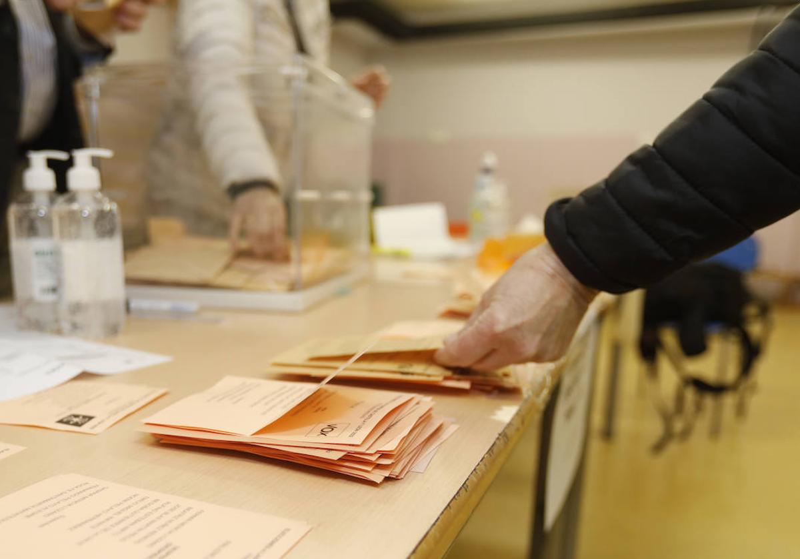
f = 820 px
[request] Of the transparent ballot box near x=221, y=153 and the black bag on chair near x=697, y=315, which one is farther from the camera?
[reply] the black bag on chair
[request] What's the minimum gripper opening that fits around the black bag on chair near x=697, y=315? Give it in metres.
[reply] approximately 0.3 meters
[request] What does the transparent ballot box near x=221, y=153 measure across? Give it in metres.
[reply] approximately 0.4 meters
